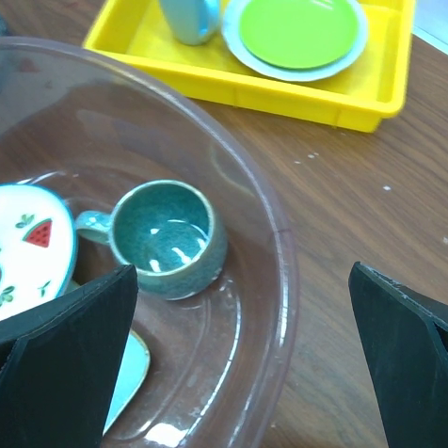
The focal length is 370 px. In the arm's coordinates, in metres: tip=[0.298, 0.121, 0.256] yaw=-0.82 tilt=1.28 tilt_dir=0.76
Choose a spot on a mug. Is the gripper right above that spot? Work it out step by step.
Mug: pixel (164, 229)
Going straight down, the gripper lands at: (246, 339)
Error right in the image ≈ -0.089 m
Error up in the image ≈ 0.112 m
Image right, in the arm's axes = (cos(yaw), sin(yaw)) = (cos(-0.82), sin(-0.82)) = (0.682, -0.731)
Image up, in the arm's axes = (-sin(yaw), cos(yaw)) = (0.731, 0.682)
Move = error right × image right + error up × image up = -0.089 × (0.682, -0.731) + 0.112 × (0.731, 0.682) = (0.021, 0.141) m
Target = tip + move = (0.298, 0.121) + (0.021, 0.141) = (0.319, 0.262) m
Distance to move = √(0.021² + 0.141²) = 0.143 m
Lined up (within 0.02 m)? 0.143 ≥ 0.02, so no
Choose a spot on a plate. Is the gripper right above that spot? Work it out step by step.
Plate: pixel (293, 33)
Going straight down, the gripper lands at: (246, 339)
Error right in the image ≈ 0.057 m
Error up in the image ≈ 0.366 m
Image right, in the arm's axes = (cos(yaw), sin(yaw)) = (cos(-0.82), sin(-0.82)) = (0.682, -0.731)
Image up, in the arm's axes = (-sin(yaw), cos(yaw)) = (0.731, 0.682)
Move = error right × image right + error up × image up = 0.057 × (0.682, -0.731) + 0.366 × (0.731, 0.682) = (0.306, 0.208) m
Target = tip + move = (0.298, 0.121) + (0.306, 0.208) = (0.604, 0.329) m
Distance to move = √(0.306² + 0.208²) = 0.370 m
Lined up (within 0.02 m)? 0.370 ≥ 0.02, so no
